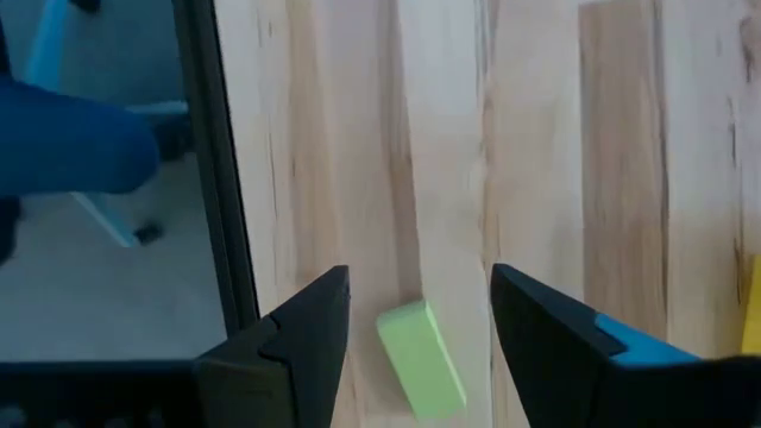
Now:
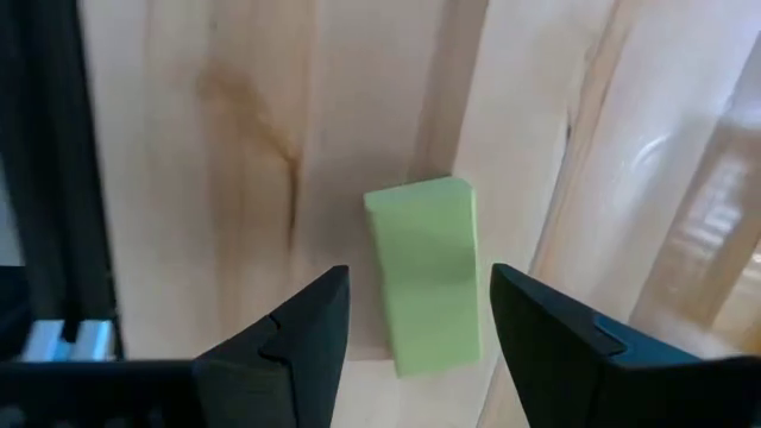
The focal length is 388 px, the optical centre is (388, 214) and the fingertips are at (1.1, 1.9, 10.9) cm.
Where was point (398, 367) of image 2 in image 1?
[411, 418]
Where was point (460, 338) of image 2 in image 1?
[447, 394]
